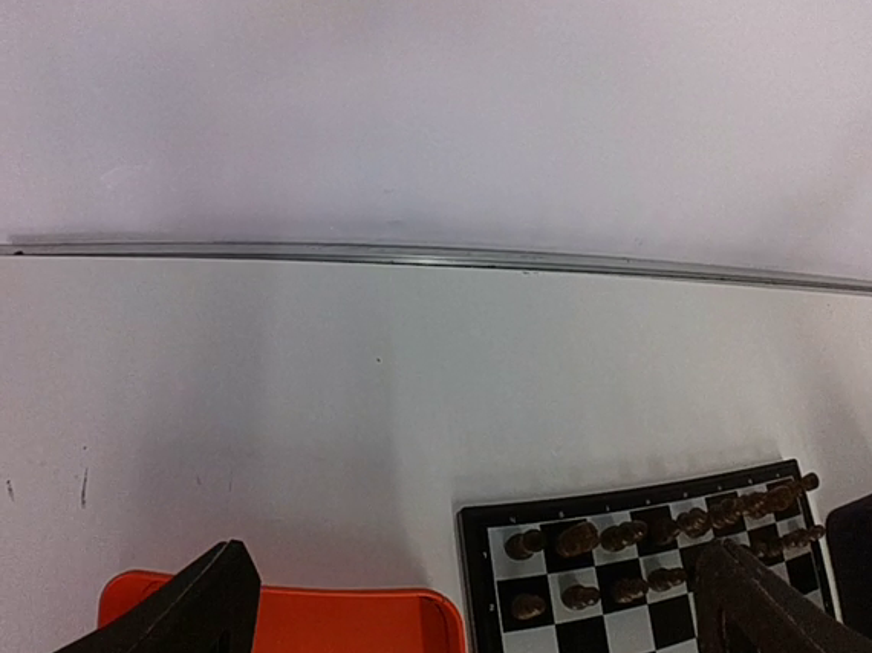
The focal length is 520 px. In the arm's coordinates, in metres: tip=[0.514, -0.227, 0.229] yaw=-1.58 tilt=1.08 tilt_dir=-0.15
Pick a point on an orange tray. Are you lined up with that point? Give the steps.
Orange tray: at (400, 638)
Going straight down, the gripper lands at: (381, 616)
Offset right in the picture ≈ 0.011 m
Offset up in the picture ≈ -0.013 m
Picture right, in the arm's axes = (cos(yaw), sin(yaw)) = (cos(-1.58), sin(-1.58)) = (-0.009, -1.000)
Picture up, in the arm's axes = (-sin(yaw), cos(yaw)) = (1.000, -0.009)
Move = offset right · picture right + offset up · picture up = 0.011 · (-0.009, -1.000) + (-0.013) · (1.000, -0.009) = (-0.013, -0.011) m
Goal = tip + move = (0.514, -0.227) + (-0.013, -0.011) = (0.501, -0.238) m
Distance to move = √((-0.013)² + (-0.011)²) = 0.017 m
Lined up (within 0.02 m)? 0.017 < 0.02, so yes
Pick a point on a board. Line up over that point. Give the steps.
Board: at (603, 646)
Going straight down, the gripper lands at: (381, 616)
Offset right in the picture ≈ 0.130 m
Offset up in the picture ≈ -0.021 m
Picture right, in the arm's axes = (cos(yaw), sin(yaw)) = (cos(-1.58), sin(-1.58)) = (-0.009, -1.000)
Picture up, in the arm's axes = (-sin(yaw), cos(yaw)) = (1.000, -0.009)
Move = offset right · picture right + offset up · picture up = 0.130 · (-0.009, -1.000) + (-0.021) · (1.000, -0.009) = (-0.022, -0.130) m
Goal = tip + move = (0.514, -0.227) + (-0.022, -0.130) = (0.492, -0.357) m
Distance to move = √((-0.022)² + (-0.130)²) = 0.132 m
Lined up before moving (within 0.02 m)? 0.132 ≥ 0.02, so no
